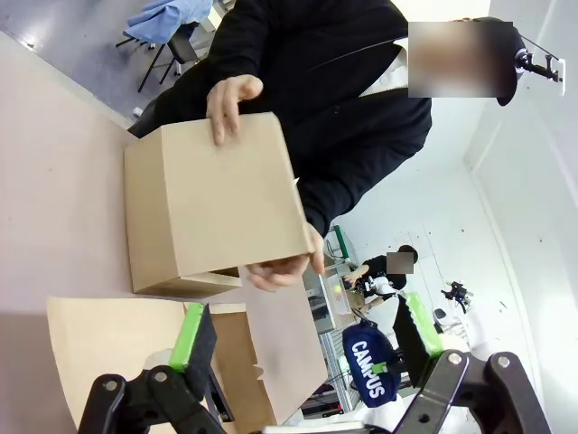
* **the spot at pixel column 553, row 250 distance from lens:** 2.26 m.
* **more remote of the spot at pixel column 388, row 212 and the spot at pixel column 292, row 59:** The spot at pixel column 388, row 212.
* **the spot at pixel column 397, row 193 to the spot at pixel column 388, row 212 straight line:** 0.26 m.
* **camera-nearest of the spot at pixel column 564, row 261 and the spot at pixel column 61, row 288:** The spot at pixel column 61, row 288.
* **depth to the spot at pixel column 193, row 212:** 0.46 m.
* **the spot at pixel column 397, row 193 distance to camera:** 3.78 m.
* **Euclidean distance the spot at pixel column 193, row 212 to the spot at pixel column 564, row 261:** 3.04 m.
